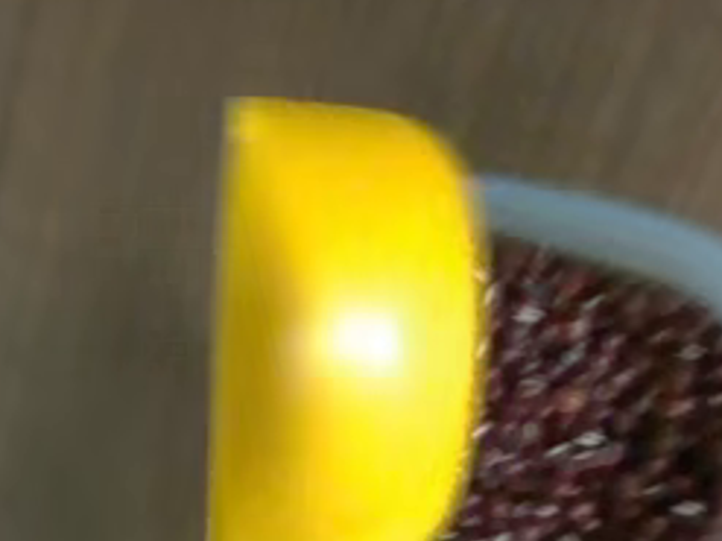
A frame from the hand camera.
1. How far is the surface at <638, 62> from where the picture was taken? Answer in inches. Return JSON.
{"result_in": 10.9}
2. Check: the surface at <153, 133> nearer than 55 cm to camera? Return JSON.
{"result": true}
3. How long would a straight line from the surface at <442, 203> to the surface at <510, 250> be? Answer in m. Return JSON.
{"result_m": 0.132}
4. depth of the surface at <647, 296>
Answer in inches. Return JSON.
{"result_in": 8.9}
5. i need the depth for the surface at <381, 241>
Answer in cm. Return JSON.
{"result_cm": 10.3}
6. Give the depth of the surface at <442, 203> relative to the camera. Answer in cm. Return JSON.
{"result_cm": 11.0}
